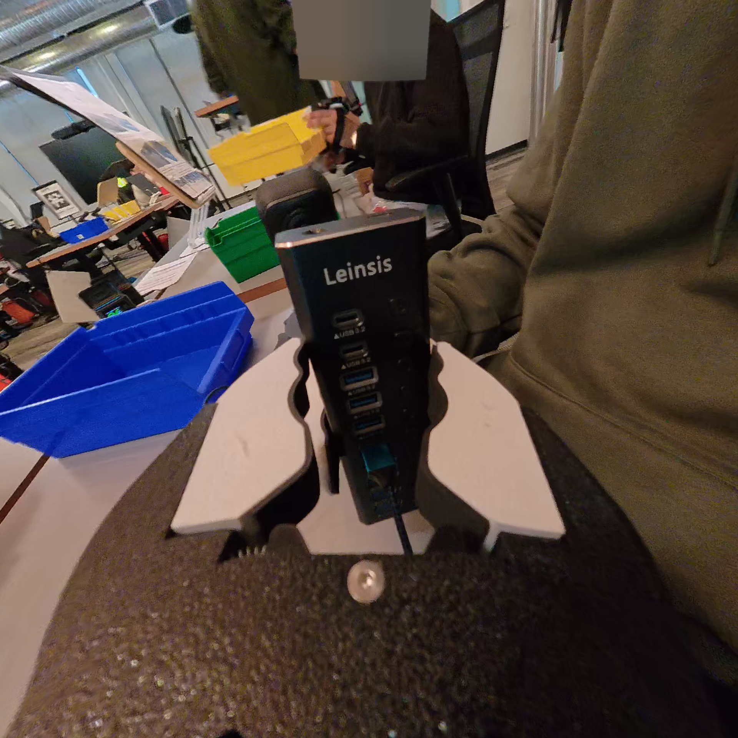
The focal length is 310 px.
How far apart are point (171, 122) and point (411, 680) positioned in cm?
265.4

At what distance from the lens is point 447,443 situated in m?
0.08

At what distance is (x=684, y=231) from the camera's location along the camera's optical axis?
0.21 m

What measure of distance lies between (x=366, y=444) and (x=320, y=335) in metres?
0.06

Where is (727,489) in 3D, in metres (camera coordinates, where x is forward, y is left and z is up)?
(0.165, -0.190, -0.064)

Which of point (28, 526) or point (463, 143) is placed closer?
point (28, 526)

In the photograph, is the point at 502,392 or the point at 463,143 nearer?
the point at 502,392

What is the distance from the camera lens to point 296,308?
0.376 feet

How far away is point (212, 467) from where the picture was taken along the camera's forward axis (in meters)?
0.07

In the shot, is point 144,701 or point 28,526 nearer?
point 144,701

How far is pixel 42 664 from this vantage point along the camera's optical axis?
4.4 centimetres

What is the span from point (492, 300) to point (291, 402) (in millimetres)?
284

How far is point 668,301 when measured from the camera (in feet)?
0.69

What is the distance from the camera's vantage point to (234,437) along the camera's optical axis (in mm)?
79

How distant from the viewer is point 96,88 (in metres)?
4.93

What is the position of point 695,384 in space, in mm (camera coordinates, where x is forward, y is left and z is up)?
(190, -201, -10)
